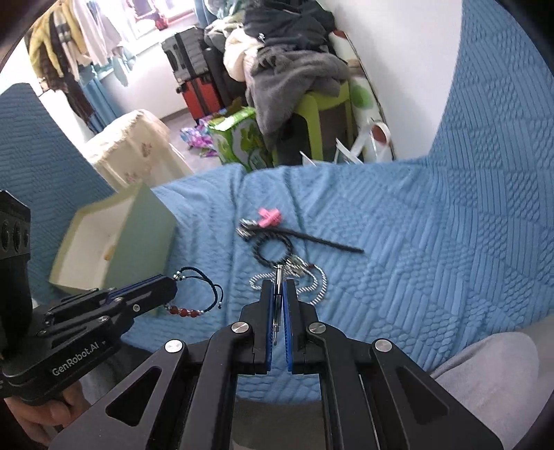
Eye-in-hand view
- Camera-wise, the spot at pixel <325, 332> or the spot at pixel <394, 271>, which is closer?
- the spot at pixel <325, 332>
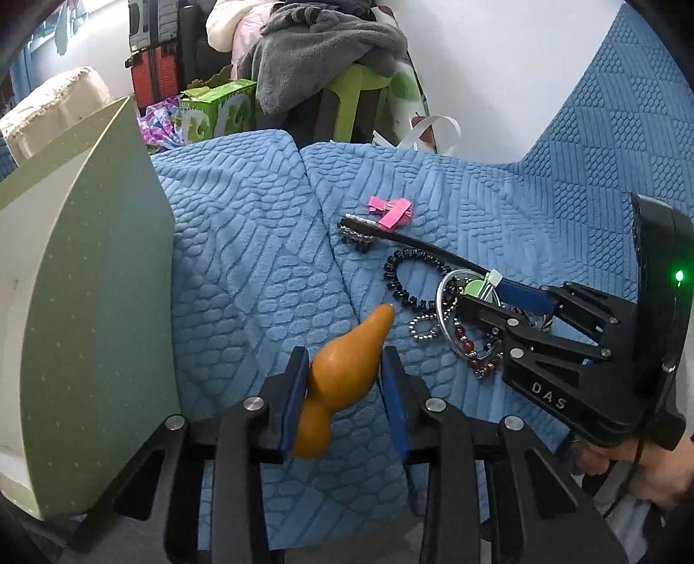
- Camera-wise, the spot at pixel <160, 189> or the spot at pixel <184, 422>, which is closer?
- the spot at pixel <184, 422>
